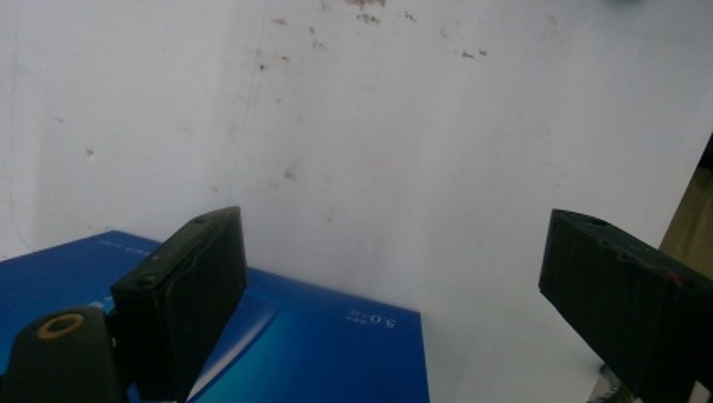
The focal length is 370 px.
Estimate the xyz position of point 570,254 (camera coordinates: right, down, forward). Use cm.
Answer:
(4.9, 1.2, 8.3)

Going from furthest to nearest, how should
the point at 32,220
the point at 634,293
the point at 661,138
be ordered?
the point at 32,220, the point at 661,138, the point at 634,293

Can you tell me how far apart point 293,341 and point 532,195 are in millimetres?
180

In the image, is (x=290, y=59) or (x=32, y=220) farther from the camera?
(x=32, y=220)

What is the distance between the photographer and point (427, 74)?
0.786 ft

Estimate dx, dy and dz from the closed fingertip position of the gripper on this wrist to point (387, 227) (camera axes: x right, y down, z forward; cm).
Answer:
(1.2, 1.1, 14.6)

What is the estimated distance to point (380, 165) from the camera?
0.828ft

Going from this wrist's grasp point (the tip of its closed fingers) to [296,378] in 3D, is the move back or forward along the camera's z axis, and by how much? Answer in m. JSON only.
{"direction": "forward", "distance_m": 0.062}

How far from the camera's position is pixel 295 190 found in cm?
26.2

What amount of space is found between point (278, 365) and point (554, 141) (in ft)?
0.707

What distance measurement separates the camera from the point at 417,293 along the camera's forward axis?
0.870 ft

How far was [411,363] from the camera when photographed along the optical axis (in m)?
0.206

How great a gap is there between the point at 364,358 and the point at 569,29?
0.771 ft

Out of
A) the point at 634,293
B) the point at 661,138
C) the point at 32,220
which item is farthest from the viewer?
the point at 32,220

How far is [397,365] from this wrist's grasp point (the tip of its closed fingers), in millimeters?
121

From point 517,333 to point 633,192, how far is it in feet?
0.407

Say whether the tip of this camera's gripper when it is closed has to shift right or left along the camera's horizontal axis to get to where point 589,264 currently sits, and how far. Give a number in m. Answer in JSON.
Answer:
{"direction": "right", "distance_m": 0.040}

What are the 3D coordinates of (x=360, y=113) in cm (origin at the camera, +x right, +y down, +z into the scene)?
(0.3, -6.0, 24.8)

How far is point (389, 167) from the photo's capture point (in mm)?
252

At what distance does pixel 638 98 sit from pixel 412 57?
0.145 metres

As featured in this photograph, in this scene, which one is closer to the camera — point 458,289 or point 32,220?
point 458,289

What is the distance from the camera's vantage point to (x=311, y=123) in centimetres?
25.2

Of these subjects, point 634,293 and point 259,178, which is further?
point 259,178

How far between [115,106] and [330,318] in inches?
8.58

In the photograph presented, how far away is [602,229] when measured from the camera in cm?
7.9

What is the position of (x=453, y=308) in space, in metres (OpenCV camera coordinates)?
(0.070, 0.077, 0.265)

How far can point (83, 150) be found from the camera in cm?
27.4
